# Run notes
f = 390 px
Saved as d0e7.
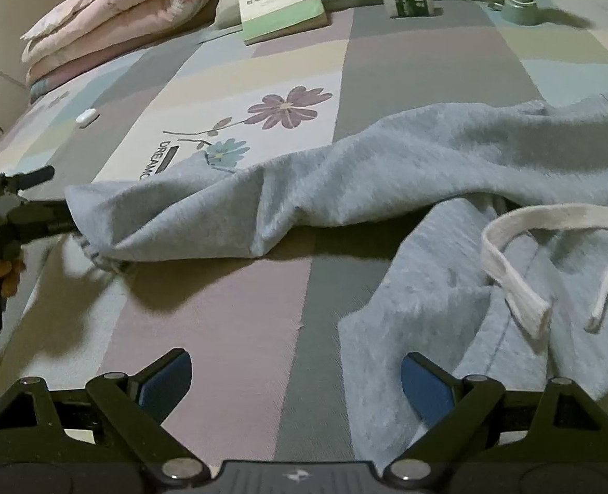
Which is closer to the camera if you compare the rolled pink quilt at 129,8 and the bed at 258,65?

Comparing the rolled pink quilt at 129,8 and the bed at 258,65, the smaller distance from the camera belongs to the bed.

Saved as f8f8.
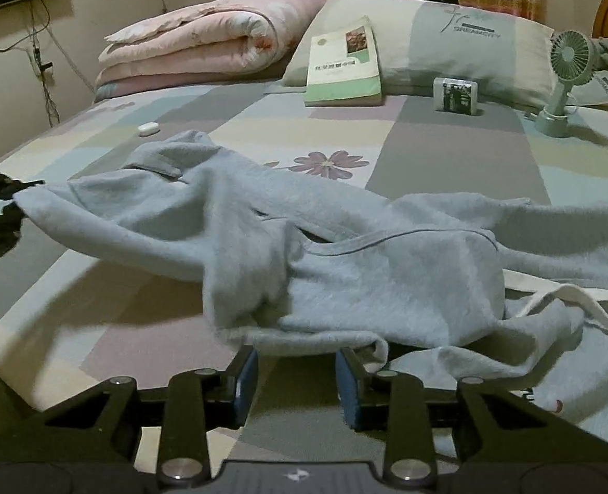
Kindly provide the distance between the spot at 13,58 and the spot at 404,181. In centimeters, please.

The straight-line distance between the spot at 13,58 and the spot at 404,181 is 197.5 cm.

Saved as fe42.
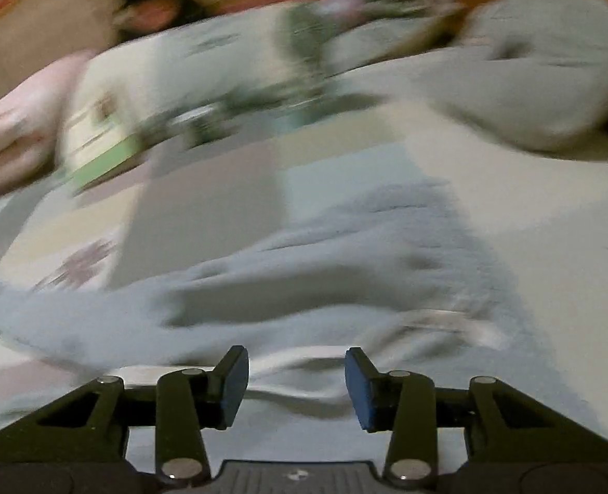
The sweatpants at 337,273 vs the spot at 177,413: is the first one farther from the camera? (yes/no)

Yes.

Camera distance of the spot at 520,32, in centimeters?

From the viewpoint of this photo, the spot at 520,32 is 44.3 cm away.

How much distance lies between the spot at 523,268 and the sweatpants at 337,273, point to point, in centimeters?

The straight-line distance between the spot at 523,268 and the sweatpants at 337,273 is 15.5 cm.

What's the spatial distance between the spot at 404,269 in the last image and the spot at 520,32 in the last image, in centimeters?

The direct distance between the spot at 404,269 in the last image and the spot at 520,32 in the last image works out to 45.3 cm.

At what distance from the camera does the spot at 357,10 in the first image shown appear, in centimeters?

In camera coordinates, the spot at 357,10 in the first image shown has a depth of 65.1 cm.

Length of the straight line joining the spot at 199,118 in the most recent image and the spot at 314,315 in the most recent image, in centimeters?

The real-world distance between the spot at 199,118 in the most recent image and the spot at 314,315 in the most recent image is approximately 49.4 cm.

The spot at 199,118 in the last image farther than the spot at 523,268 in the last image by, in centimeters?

Relative to the camera, the spot at 199,118 in the last image is deeper than the spot at 523,268 in the last image by 36.4 cm.

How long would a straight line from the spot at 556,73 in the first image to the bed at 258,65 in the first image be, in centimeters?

The spot at 556,73 in the first image and the bed at 258,65 in the first image are 44.7 cm apart.

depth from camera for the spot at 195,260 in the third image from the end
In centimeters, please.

The spot at 195,260 in the third image from the end appears at a camera distance of 33.0 cm.

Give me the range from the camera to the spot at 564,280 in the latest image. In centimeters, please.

Judging by eye, the spot at 564,280 in the latest image is 25.8 cm from the camera.

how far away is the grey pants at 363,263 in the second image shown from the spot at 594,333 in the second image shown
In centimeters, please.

distance from the spot at 594,333 in the second image shown to the grey pants at 363,263 in the second image shown is roughly 20.6 cm

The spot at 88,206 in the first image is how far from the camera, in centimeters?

The spot at 88,206 in the first image appears at a camera distance of 28.2 cm.

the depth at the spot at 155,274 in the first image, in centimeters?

Measured from the camera, the spot at 155,274 in the first image is 33.4 cm away.

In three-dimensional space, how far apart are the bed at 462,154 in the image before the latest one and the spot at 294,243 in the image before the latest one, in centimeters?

The bed at 462,154 in the image before the latest one and the spot at 294,243 in the image before the latest one sit about 36.1 cm from each other.

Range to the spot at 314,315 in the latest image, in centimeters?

From the lens, the spot at 314,315 in the latest image is about 28.4 cm away.

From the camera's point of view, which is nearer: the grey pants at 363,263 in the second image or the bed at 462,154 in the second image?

Comparing how far the grey pants at 363,263 in the second image and the bed at 462,154 in the second image are from the camera, the nearer is the grey pants.

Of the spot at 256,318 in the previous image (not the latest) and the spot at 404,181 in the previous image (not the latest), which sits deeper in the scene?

In terms of distance to the camera, between the spot at 256,318 in the previous image (not the latest) and the spot at 404,181 in the previous image (not the latest) the larger belongs to the spot at 404,181 in the previous image (not the latest).

